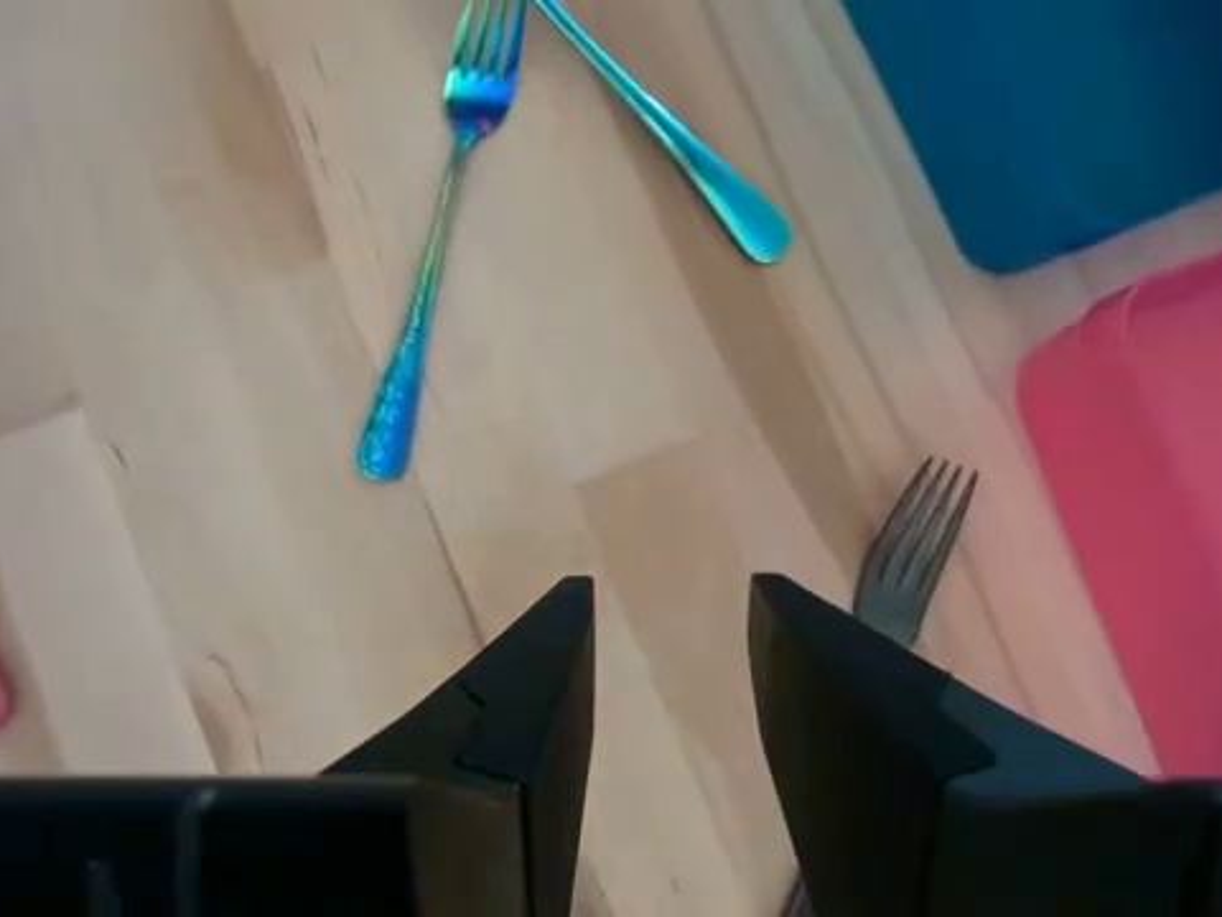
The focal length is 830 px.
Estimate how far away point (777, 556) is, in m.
0.283
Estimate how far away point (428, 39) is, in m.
0.294
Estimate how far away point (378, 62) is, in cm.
29.1
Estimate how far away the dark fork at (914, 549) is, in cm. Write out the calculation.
Physical size ≈ 2.4 cm
Edges: (878, 535), (944, 561)
Size in pixels = √((944 - 878)² + (561 - 535)²) = 71 px
Depth = focal length · physical size / size in pixels = 830 · 2.4 / 71 = 28.1 cm
